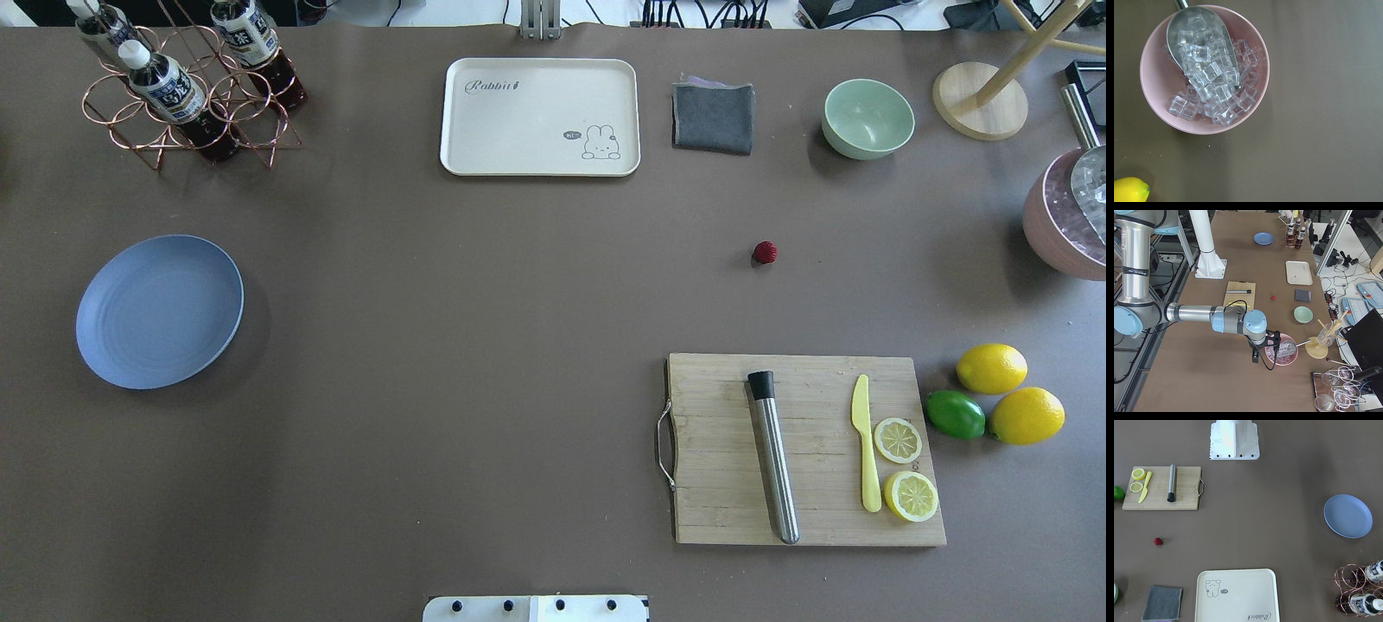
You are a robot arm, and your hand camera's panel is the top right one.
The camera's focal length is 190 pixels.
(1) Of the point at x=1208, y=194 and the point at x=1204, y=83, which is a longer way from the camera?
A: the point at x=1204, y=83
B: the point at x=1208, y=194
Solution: B
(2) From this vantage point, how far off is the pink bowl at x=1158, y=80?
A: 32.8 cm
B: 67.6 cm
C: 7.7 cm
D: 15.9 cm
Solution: A
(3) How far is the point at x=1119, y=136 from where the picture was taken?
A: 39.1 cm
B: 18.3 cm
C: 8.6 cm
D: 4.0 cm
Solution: A
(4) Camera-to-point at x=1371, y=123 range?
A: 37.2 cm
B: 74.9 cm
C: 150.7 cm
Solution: A
